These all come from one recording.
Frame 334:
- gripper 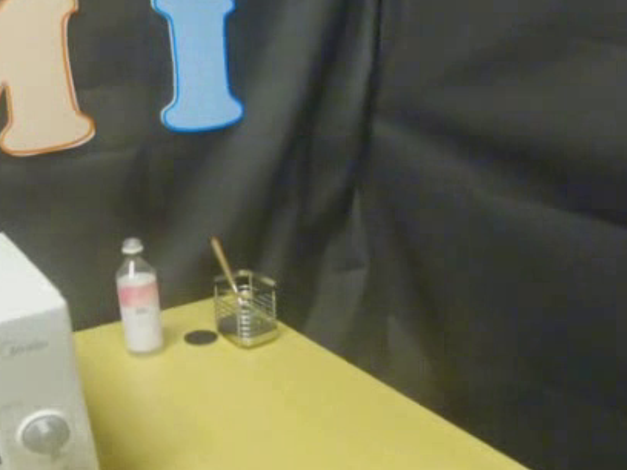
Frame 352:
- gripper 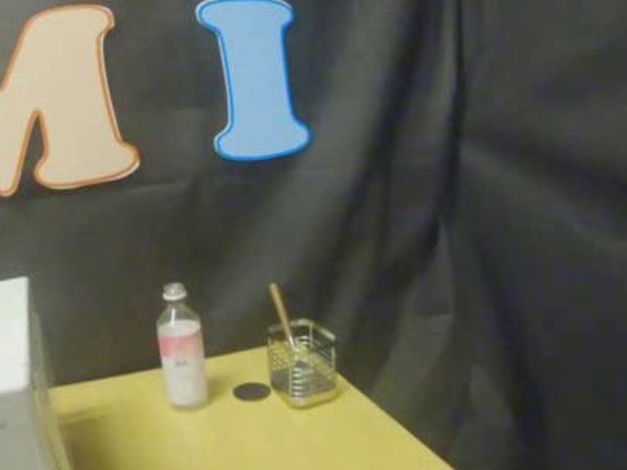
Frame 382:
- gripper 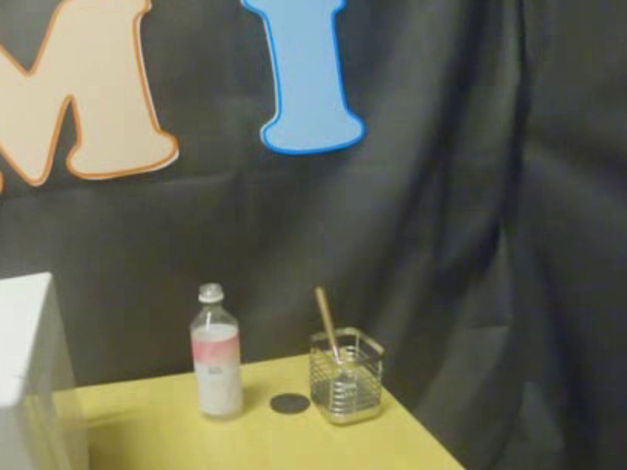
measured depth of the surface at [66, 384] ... 41.3 cm
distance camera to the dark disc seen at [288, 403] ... 62.8 cm
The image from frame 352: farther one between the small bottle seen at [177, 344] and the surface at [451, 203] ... the surface at [451, 203]
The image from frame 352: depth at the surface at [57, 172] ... 61.1 cm
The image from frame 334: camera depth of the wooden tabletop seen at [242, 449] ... 48.8 cm
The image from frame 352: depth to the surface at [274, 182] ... 76.5 cm
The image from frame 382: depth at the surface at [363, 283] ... 75.8 cm
